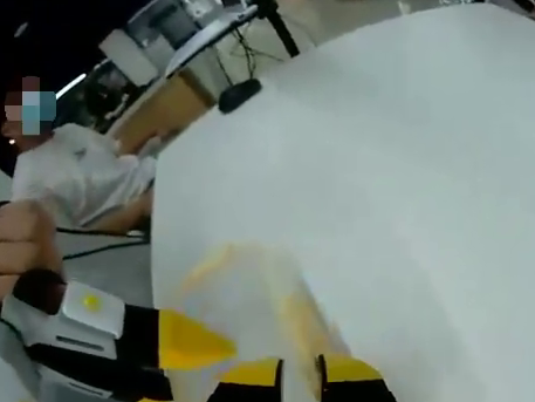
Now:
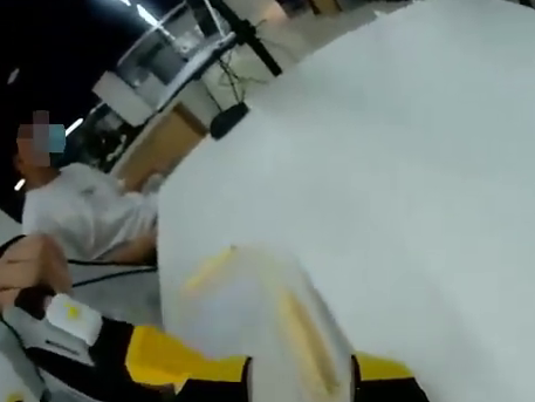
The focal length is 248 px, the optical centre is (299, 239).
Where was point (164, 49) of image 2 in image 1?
[177, 12]
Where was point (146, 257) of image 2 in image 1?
[137, 224]
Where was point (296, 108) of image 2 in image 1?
[312, 95]
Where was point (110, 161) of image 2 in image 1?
[109, 120]
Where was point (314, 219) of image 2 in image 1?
[319, 219]
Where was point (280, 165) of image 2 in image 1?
[289, 155]
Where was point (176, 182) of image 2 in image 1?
[176, 153]
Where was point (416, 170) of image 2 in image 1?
[428, 186]
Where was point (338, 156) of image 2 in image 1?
[351, 156]
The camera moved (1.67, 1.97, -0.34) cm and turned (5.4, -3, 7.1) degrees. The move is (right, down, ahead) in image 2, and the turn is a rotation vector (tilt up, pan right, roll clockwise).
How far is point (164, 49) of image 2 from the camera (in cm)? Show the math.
Match in image 1: (177, 12)
Lens distortion: too large to triangulate
Depth ~ 331.9 cm
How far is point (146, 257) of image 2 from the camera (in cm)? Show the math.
Match in image 1: (137, 224)
Lens distortion: too large to triangulate
Depth ~ 61.3 cm
